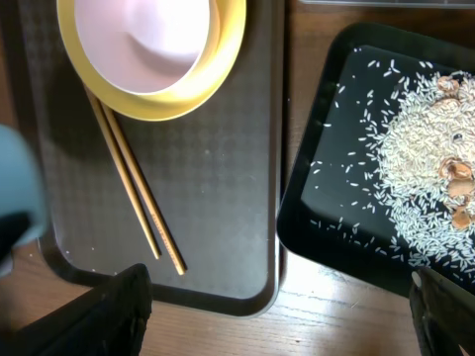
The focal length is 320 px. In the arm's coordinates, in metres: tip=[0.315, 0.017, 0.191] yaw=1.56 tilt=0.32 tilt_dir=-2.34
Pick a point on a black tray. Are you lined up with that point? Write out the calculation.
Black tray: at (369, 41)
Going straight down, the gripper lands at: (331, 170)
Offset right in the image ≈ 0.027 m
Offset up in the image ≈ 0.106 m
Image right, in the arm's axes = (cos(yaw), sin(yaw)) = (cos(1.56), sin(1.56)) = (0.011, 1.000)
Image up, in the arm's axes = (-sin(yaw), cos(yaw)) = (-1.000, 0.011)
Move = offset right × image right + offset up × image up = 0.027 × (0.011, 1.000) + 0.106 × (-1.000, 0.011) = (-0.106, 0.028) m
Target = tip + move = (0.315, 0.017) + (-0.106, 0.028) = (0.209, 0.045) m
Distance to move = √((-0.106)² + 0.028²) = 0.110 m
Lined up (within 0.02 m)? 0.110 ≥ 0.02, so no
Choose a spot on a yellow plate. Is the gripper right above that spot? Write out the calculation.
Yellow plate: at (166, 105)
Going straight down, the gripper lands at: (331, 170)
Offset right in the image ≈ -0.156 m
Offset up in the image ≈ 0.056 m
Image right, in the arm's axes = (cos(yaw), sin(yaw)) = (cos(1.56), sin(1.56)) = (0.011, 1.000)
Image up, in the arm's axes = (-sin(yaw), cos(yaw)) = (-1.000, 0.011)
Move = offset right × image right + offset up × image up = -0.156 × (0.011, 1.000) + 0.056 × (-1.000, 0.011) = (-0.058, -0.155) m
Target = tip + move = (0.315, 0.017) + (-0.058, -0.155) = (0.257, -0.138) m
Distance to move = √((-0.058)² + (-0.155)²) = 0.165 m
Lined up (within 0.02 m)? 0.165 ≥ 0.02, so no
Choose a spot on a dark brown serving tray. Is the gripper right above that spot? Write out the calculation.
Dark brown serving tray: at (206, 152)
Going straight down, the gripper lands at: (331, 170)
Offset right in the image ≈ -0.120 m
Offset up in the image ≈ 0.012 m
Image right, in the arm's axes = (cos(yaw), sin(yaw)) = (cos(1.56), sin(1.56)) = (0.011, 1.000)
Image up, in the arm's axes = (-sin(yaw), cos(yaw)) = (-1.000, 0.011)
Move = offset right × image right + offset up × image up = -0.120 × (0.011, 1.000) + 0.012 × (-1.000, 0.011) = (-0.013, -0.120) m
Target = tip + move = (0.315, 0.017) + (-0.013, -0.120) = (0.302, -0.103) m
Distance to move = √((-0.013)² + (-0.120)²) = 0.121 m
Lined up (within 0.02 m)? 0.121 ≥ 0.02, so no
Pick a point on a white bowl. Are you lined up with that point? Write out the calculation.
White bowl: at (146, 38)
Going straight down, the gripper lands at: (331, 170)
Offset right in the image ≈ -0.171 m
Offset up in the image ≈ 0.117 m
Image right, in the arm's axes = (cos(yaw), sin(yaw)) = (cos(1.56), sin(1.56)) = (0.011, 1.000)
Image up, in the arm's axes = (-sin(yaw), cos(yaw)) = (-1.000, 0.011)
Move = offset right × image right + offset up × image up = -0.171 × (0.011, 1.000) + 0.117 × (-1.000, 0.011) = (-0.119, -0.170) m
Target = tip + move = (0.315, 0.017) + (-0.119, -0.170) = (0.196, -0.153) m
Distance to move = √((-0.119)² + (-0.170)²) = 0.208 m
Lined up (within 0.02 m)? 0.208 ≥ 0.02, so no
